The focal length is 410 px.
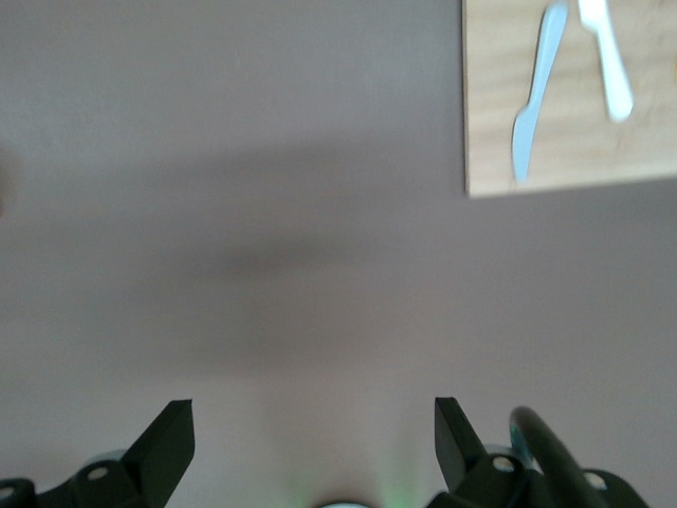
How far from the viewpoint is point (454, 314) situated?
53.0 cm

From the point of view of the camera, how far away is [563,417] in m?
0.58

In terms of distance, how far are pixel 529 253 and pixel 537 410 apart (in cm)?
24.2

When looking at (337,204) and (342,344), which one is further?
(342,344)

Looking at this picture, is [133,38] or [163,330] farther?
[163,330]

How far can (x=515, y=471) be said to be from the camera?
10.0 centimetres

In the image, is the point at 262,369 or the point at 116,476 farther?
the point at 262,369

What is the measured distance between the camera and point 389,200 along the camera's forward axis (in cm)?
48.1

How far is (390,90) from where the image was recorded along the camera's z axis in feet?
1.44

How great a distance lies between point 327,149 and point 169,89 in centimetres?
18.4

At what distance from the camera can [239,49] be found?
0.43m

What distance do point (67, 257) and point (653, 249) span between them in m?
0.73

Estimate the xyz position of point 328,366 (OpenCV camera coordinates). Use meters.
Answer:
(-0.017, 0.152, 0.562)

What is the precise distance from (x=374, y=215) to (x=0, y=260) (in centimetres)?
48.2

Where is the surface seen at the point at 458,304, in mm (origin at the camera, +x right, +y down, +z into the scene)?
(151, 62, 524)

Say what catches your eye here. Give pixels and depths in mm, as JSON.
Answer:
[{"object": "bare mat", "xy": [315, 424], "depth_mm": 597}]

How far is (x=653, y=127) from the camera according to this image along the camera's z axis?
43.7cm

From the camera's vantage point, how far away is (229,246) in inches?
19.93
